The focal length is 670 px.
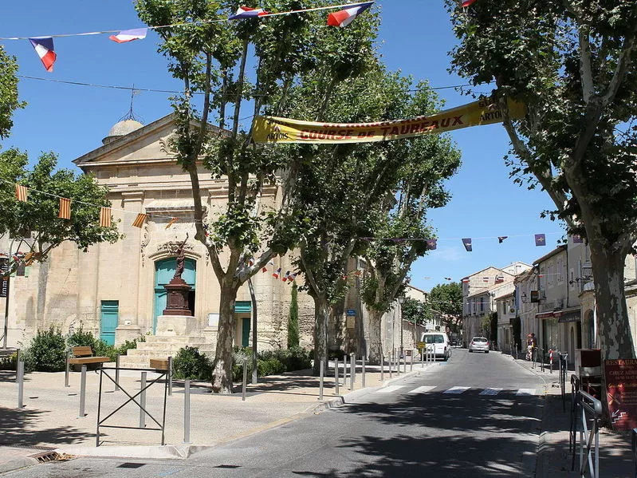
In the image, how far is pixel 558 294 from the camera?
42.8 metres

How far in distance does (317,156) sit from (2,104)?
809 cm

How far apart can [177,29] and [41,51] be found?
543cm

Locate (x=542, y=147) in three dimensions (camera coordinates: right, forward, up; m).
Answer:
(3.66, 10.92, 1.50)

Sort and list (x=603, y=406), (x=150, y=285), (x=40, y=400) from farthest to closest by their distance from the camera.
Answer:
(x=150, y=285), (x=40, y=400), (x=603, y=406)

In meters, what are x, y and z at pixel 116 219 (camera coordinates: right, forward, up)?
(-10.61, 35.13, 1.05)

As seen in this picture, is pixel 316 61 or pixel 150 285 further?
pixel 150 285

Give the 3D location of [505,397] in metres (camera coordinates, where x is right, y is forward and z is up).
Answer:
(4.94, 17.61, -4.18)

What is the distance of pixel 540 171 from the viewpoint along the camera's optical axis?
11209 millimetres

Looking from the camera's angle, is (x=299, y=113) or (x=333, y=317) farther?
(x=333, y=317)

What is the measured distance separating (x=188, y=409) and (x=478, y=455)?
4.13m

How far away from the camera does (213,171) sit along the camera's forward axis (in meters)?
16.4

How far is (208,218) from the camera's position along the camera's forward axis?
3438 centimetres

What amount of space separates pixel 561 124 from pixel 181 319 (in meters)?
18.4

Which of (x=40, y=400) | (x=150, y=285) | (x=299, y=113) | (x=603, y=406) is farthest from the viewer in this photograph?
(x=150, y=285)

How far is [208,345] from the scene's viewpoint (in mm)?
26675

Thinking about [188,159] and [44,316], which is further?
[44,316]

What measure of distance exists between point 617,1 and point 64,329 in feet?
106

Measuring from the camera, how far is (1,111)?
16.2 metres

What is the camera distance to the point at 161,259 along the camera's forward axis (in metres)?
34.9

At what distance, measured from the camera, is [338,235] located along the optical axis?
2359cm

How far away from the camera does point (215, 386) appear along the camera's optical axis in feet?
55.3

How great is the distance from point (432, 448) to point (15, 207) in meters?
16.4
